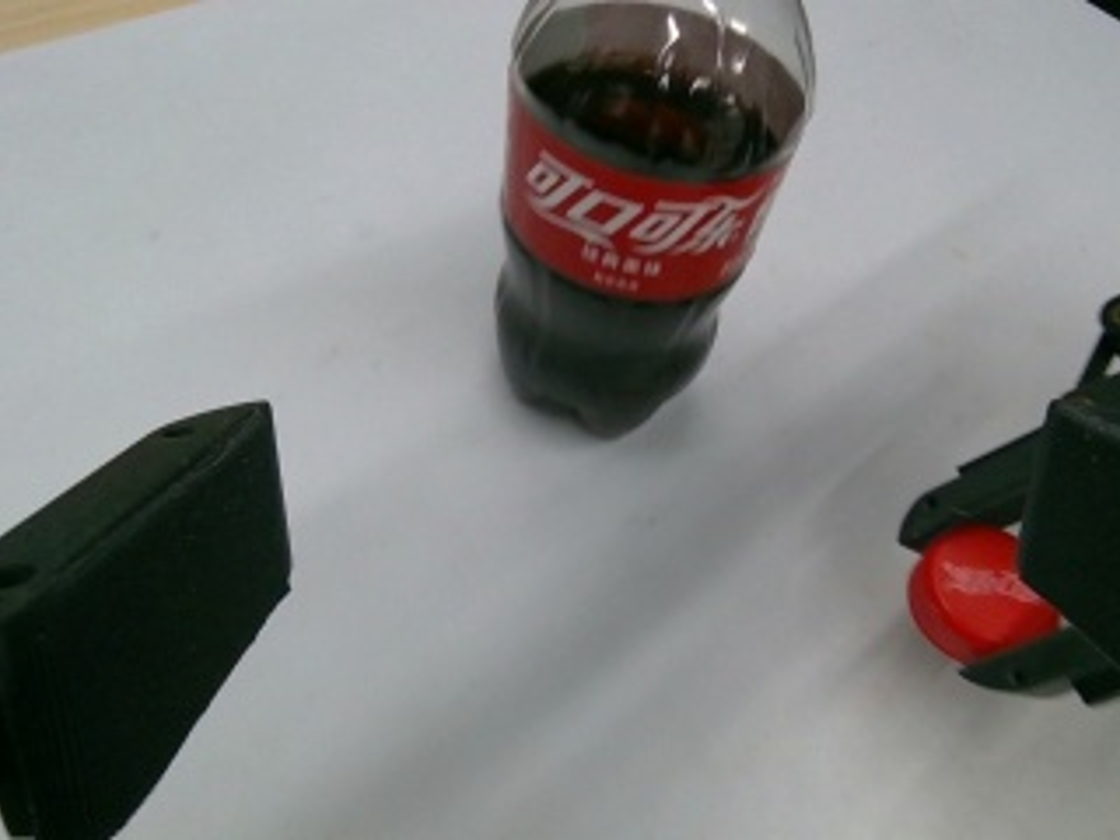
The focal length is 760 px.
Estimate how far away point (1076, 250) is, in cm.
30.4
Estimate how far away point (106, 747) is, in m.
0.063
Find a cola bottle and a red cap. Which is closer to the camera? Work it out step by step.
Cola bottle: pixel (659, 89), depth ~ 13.6 cm
Red cap: pixel (981, 614), depth ~ 16.3 cm
Compare the depths: 13.6 < 16.3
Closer: cola bottle
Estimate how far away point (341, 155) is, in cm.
26.7
